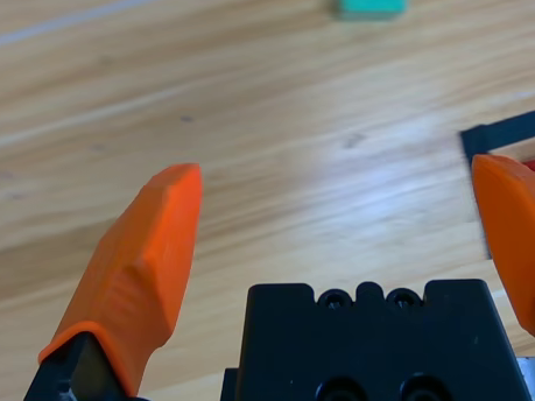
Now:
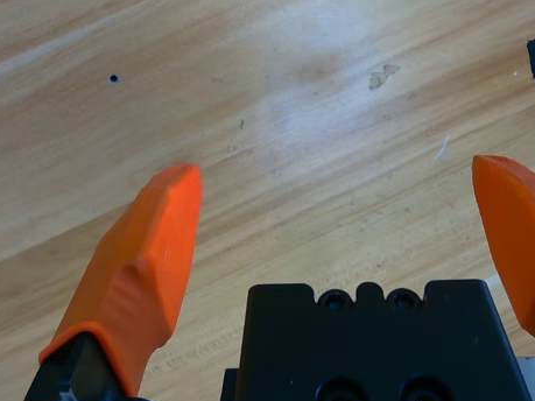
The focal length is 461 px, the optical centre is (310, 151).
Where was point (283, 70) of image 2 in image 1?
[289, 128]
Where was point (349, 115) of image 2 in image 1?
[329, 164]
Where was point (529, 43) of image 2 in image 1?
[461, 133]
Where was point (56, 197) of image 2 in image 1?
[136, 187]
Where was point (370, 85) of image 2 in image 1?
[344, 146]
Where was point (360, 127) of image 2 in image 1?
[336, 173]
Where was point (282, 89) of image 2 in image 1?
[287, 140]
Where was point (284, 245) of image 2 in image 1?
[275, 249]
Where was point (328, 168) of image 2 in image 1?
[311, 198]
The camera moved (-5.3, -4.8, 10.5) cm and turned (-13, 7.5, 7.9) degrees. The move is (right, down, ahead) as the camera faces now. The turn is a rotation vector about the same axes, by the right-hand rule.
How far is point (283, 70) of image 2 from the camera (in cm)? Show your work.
Same point in image 1: (289, 128)
Lens distortion: small
Without the rotation = (289, 128) rotated by (13, -7.5, -7.9) degrees = (215, 27)
Shift in x = 215 − 283 = -68 px
Pixels from centre = 215 − 310 = -95 px
Depth = (focal length × move right − pixels from centre × move ahead) / shift = (461 × (-5.3) − (-95) × 10.5) / (-68) = (-2443.3 − (-997.5)) / (-68) = -1445.8 / (-68) = 21.3 cm
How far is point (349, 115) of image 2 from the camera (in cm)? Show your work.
Same point in image 1: (329, 164)
Lens distortion: small
Without the rotation = (329, 164) rotated by (13, -7.5, -7.9) degrees = (263, 60)
Shift in x = 263 − 349 = -86 px
Pixels from centre = 263 − 310 = -47 px
Depth = (focal length × move right − pixels from centre × move ahead) / shift = (461 × (-5.3) − (-47) × 10.5) / (-86) = (-2443.3 − (-493.5)) / (-86) = -1949.8 / (-86) = 22.7 cm
